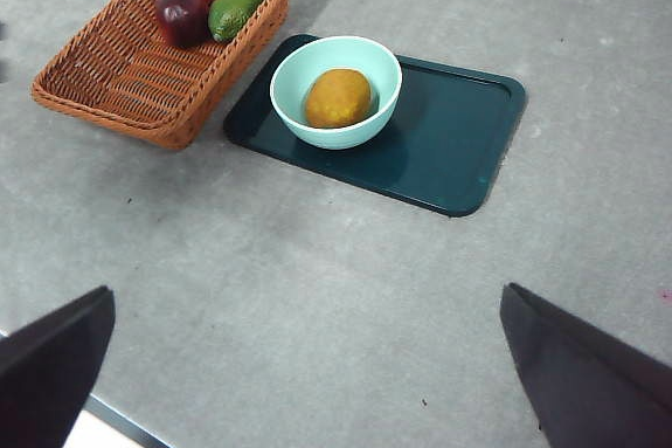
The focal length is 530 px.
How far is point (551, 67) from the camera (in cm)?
51.7
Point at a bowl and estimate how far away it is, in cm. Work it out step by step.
Position in the image: (334, 135)
Edge pixels: (269, 92), (399, 92)
Size in the image = 399 - 269 = 130 px
Physical size ~ 11.5 cm
Depth = focal length * physical size / size in the image = 530 * 11.5 / 130 = 46.9 cm
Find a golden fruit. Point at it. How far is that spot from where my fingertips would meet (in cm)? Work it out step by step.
Where the fingertips would meet: pixel (311, 301), depth ~ 12.3 cm
Golden fruit: pixel (337, 97), depth ~ 47.1 cm
Ahead = object depth - fingertip depth = 47.1 - 12.3 = 34.8 cm
Right of the fingertips ~ 2.6 cm
Down from the fingertips ~ -9.9 cm
Distance = sqrt(ahead**2 + right**2 + down**2) = sqrt(34.8**2 + 2.6**2 + (-9.9)**2) = 36.3 cm
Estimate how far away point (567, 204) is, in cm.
43.0
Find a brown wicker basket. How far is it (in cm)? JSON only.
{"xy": [136, 83], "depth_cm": 59.3}
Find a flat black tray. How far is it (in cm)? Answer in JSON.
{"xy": [450, 146], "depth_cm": 47.9}
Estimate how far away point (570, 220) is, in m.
0.421
